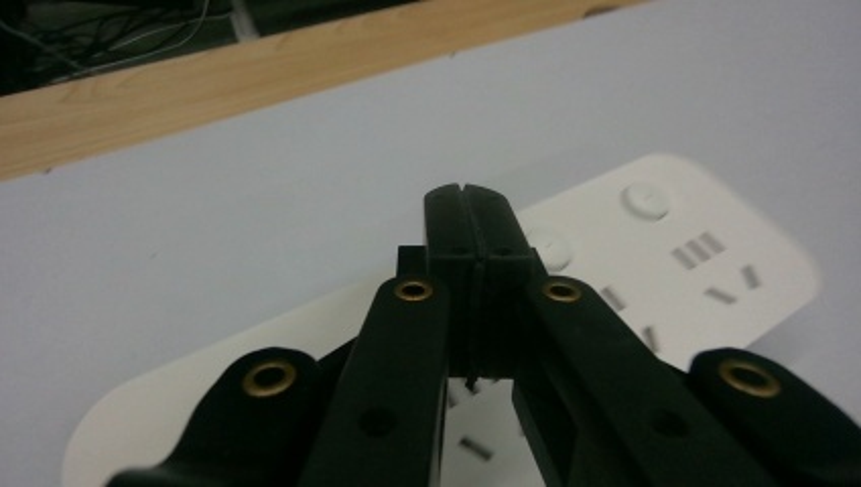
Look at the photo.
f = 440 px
Operator: What distance separates the power strip at pixel (x=703, y=276) from the round button at pixel (x=644, y=197) in mm? Leave out the unit.
Robot: 32
Operator: From this vantage point, how far off is the power strip at pixel (x=703, y=276) in mm? Leave out the unit.
Robot: 132
Operator: 40 millimeters of clearance, enough for the round button at pixel (x=644, y=197)? Yes or no?
Robot: yes
Operator: How far does the camera sit from the round button at pixel (x=644, y=197) in mm? Leave out the unit.
Robot: 148
